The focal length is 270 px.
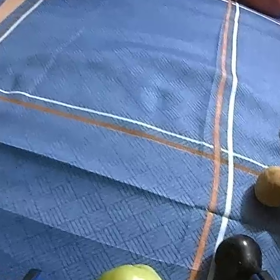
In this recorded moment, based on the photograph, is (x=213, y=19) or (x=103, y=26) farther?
(x=213, y=19)

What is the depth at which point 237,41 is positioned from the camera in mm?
232

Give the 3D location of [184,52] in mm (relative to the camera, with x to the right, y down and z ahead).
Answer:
(35, -73, 208)

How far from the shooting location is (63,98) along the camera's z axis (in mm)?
168

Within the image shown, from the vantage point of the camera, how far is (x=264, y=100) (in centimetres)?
19.3

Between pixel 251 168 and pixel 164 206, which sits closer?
pixel 164 206

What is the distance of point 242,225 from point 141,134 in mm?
80

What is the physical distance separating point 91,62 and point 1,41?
0.288 feet

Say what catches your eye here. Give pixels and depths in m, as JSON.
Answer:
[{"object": "blue tablecloth", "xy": [56, 160], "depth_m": 0.144}]

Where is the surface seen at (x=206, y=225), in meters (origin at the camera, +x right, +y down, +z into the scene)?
(0.036, 0.045, 0.134)

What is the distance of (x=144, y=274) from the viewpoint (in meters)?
0.09

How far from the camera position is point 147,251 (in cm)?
12.4

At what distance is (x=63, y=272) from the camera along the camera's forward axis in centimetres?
11.3

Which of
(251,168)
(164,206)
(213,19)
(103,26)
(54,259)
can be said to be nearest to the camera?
(54,259)

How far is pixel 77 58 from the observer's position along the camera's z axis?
0.19 m

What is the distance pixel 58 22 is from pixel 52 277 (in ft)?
0.67

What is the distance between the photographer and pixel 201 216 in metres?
0.14

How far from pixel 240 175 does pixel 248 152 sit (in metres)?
0.02
